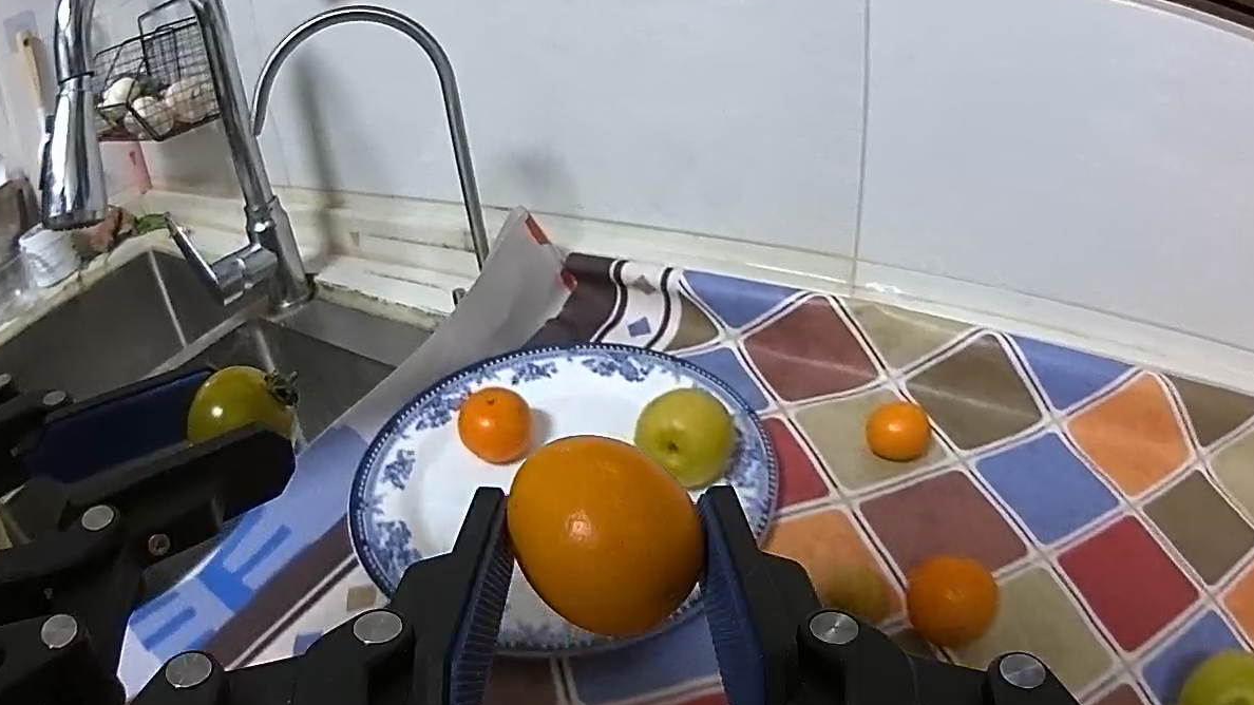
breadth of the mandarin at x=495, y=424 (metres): 0.041
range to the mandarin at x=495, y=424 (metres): 0.335
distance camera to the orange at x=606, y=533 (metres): 0.100
